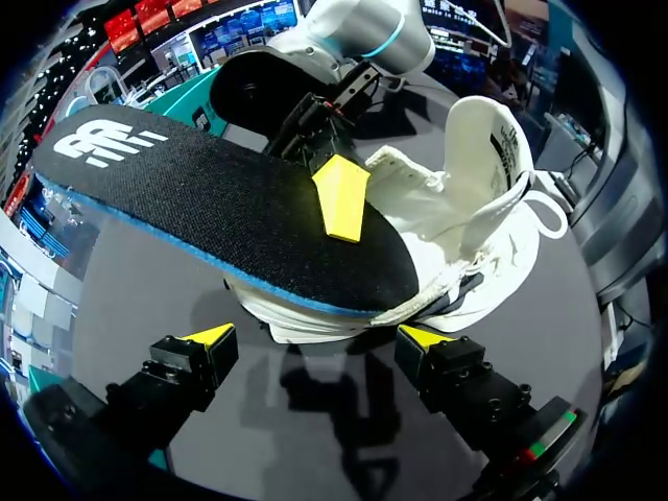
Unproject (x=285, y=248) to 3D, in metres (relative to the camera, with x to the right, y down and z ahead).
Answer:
(-0.015, 0.000, 0.081)

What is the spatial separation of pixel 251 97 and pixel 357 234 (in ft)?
0.39

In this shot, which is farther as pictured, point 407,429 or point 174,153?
point 407,429

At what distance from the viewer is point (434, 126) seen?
1.081 feet

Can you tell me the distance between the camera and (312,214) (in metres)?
0.10

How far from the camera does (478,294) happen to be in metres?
0.14

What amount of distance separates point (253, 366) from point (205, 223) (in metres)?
0.17

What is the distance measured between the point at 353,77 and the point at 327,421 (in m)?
0.26

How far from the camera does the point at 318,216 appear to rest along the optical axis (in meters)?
0.10

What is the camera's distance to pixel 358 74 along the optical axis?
10.9 cm

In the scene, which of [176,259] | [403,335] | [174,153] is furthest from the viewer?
[176,259]

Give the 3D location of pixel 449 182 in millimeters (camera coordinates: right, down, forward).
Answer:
(80, -44, 124)

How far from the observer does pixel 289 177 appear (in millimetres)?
102

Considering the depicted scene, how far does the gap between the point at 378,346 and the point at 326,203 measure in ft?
0.45

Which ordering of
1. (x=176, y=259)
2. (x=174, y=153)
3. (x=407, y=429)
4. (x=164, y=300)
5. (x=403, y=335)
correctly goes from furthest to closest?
1. (x=176, y=259)
2. (x=164, y=300)
3. (x=407, y=429)
4. (x=403, y=335)
5. (x=174, y=153)

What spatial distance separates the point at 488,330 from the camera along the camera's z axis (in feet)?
0.53

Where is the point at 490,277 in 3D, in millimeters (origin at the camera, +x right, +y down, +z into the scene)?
(127, 21, 136)

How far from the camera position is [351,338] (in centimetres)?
18.2

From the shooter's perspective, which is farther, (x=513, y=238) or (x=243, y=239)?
(x=513, y=238)

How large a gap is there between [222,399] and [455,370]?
0.20m

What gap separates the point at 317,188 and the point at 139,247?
14.08 inches

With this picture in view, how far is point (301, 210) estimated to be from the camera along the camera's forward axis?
3.78 inches

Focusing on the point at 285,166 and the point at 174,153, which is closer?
the point at 174,153
